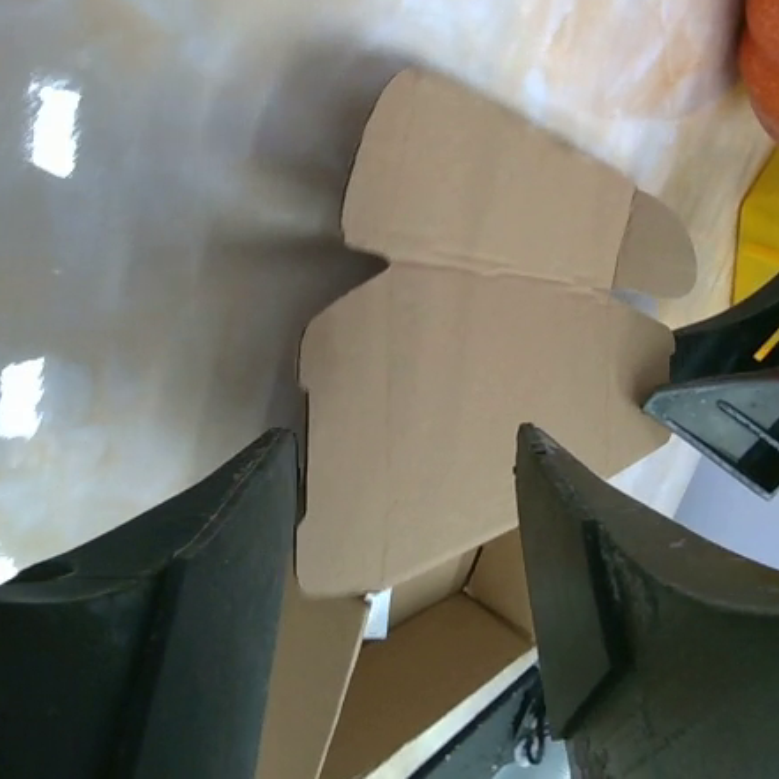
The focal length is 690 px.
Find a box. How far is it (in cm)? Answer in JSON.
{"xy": [490, 329], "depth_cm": 22.0}
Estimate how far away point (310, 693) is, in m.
0.196
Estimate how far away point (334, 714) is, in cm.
19.3
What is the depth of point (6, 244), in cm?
12.6
